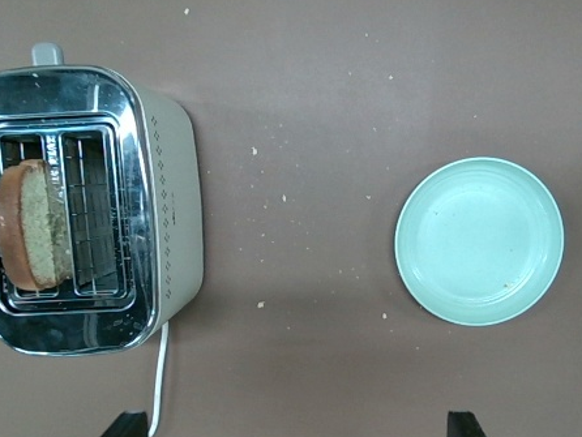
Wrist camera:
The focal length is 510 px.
1. Which image direction, left or right, takes a centred tool away from the toaster?
right
2. If you cut the picture in two and binned the half without the toaster, which half, right or left, did you bin?
right
